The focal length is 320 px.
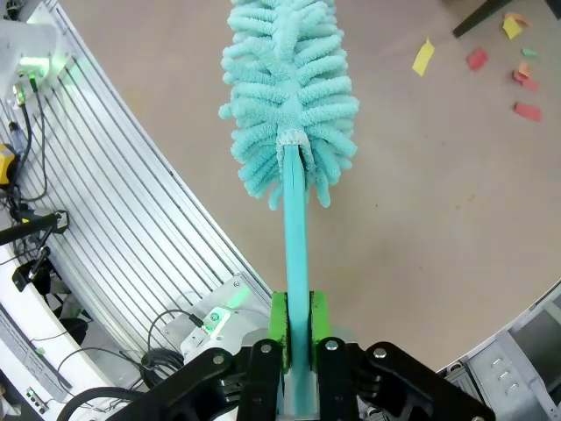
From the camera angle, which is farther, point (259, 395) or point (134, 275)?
point (134, 275)

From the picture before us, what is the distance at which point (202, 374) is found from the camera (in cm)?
9.0

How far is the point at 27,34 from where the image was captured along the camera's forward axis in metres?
0.473

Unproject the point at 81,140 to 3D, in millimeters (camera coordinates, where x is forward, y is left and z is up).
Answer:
(603, 418, 173)

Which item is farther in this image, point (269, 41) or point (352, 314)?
point (352, 314)

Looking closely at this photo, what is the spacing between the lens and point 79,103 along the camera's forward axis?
58.5 centimetres

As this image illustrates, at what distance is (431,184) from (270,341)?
31.2 centimetres

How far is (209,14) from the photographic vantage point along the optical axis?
0.350m

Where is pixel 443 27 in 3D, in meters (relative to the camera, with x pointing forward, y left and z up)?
(0.288, -0.201, 0.224)

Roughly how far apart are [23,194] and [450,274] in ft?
3.178

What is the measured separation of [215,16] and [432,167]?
328mm

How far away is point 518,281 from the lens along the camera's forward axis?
33.7 cm

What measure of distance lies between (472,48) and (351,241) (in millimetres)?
285

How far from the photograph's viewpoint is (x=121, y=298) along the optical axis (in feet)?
2.263

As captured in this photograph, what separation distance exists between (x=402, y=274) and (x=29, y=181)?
86.6 cm

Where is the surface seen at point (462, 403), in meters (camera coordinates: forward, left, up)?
(0.067, -0.053, -0.051)

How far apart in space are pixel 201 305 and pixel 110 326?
30.0cm

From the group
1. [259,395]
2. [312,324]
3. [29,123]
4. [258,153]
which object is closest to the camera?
[259,395]

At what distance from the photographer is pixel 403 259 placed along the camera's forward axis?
37.3cm

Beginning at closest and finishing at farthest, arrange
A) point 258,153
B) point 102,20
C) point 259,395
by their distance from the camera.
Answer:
point 259,395, point 258,153, point 102,20

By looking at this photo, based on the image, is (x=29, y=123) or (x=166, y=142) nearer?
(x=166, y=142)

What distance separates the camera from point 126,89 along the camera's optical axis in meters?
0.402

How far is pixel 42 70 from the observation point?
1.832 feet
